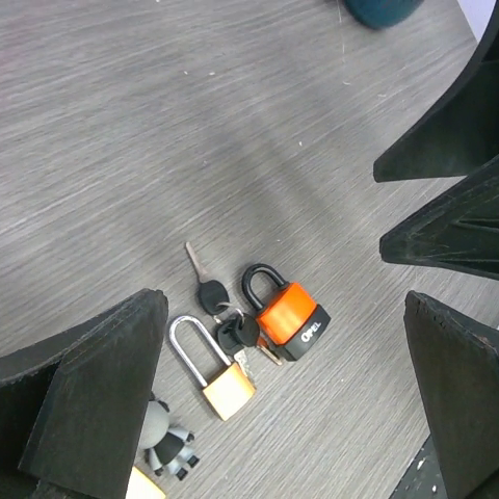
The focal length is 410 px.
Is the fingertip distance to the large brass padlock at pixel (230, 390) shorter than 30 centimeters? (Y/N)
Y
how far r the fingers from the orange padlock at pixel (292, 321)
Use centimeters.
14.8 centimeters
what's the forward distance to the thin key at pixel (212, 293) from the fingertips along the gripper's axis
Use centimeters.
7.6 centimeters
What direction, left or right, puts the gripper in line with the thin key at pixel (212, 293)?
Left
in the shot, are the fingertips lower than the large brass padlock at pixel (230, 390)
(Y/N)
N
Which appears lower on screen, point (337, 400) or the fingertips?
Point (337, 400)
